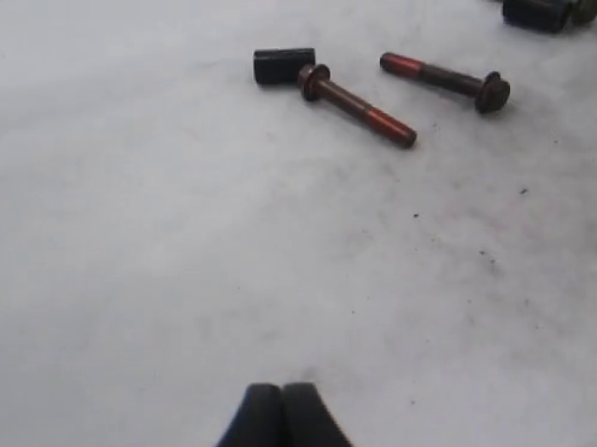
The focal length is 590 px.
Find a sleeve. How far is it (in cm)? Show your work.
Pixel: (285, 66)
Opposite edges: (253, 68), (303, 66)
Apparent size = √((303 − 253)² + (68 − 66)²) = 50 px
Physical size ≈ 2.8 cm
Depth = focal length × physical size ÷ apparent size = 590 × 2.8 ÷ 50 = 33.0 cm
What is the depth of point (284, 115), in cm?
31.9
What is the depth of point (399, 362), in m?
0.220
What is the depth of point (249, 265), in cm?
25.5
